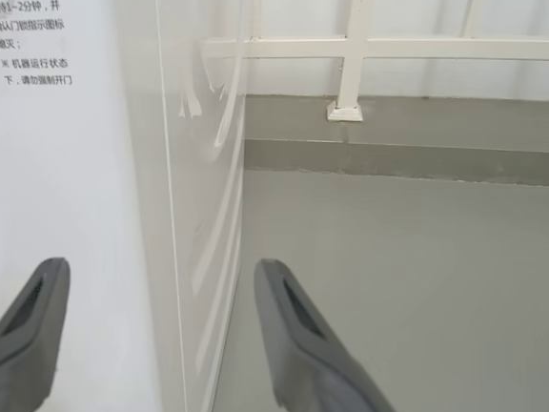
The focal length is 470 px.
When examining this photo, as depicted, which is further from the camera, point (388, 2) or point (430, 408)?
point (388, 2)

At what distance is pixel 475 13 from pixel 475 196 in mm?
340

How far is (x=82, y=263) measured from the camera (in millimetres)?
208

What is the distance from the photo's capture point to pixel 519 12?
97.8cm

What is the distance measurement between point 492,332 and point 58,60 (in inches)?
26.04

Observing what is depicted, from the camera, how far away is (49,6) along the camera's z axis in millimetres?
143

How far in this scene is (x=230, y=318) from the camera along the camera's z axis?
0.615 meters

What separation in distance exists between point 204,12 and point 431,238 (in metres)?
0.635

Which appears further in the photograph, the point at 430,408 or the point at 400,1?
the point at 400,1

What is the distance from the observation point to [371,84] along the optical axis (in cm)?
109.1

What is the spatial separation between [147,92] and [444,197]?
807 mm

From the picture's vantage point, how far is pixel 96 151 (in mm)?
175

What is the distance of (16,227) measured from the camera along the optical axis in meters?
0.199

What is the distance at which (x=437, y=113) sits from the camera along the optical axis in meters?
1.053

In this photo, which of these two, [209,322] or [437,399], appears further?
[437,399]

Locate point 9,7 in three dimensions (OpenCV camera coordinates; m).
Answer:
(-0.091, -0.070, 0.143)

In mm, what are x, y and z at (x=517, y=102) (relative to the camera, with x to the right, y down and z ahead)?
(479, -212, 1101)
